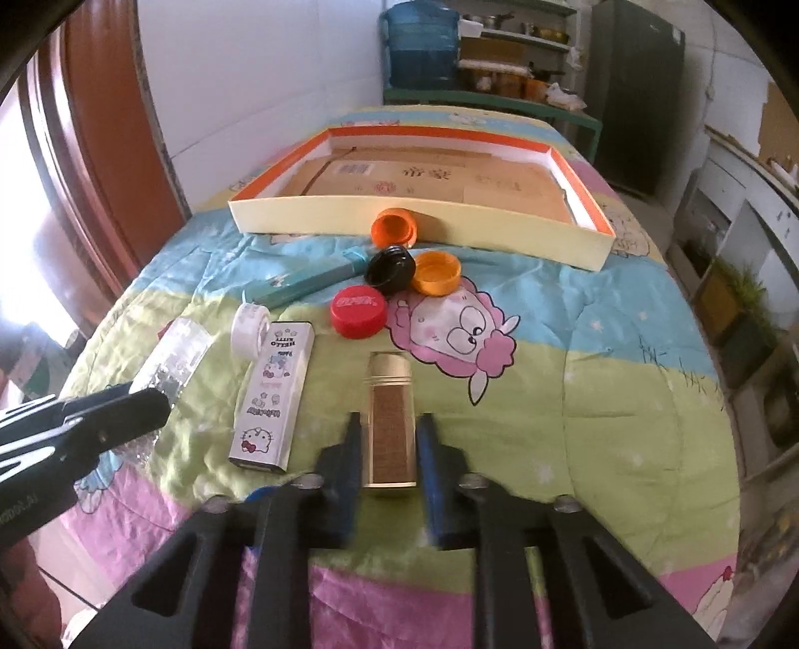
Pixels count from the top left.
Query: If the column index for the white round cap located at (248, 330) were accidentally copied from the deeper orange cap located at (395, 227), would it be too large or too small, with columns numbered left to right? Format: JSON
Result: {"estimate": "too large"}
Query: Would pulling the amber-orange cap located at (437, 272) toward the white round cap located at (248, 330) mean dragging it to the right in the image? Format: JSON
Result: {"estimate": "no"}
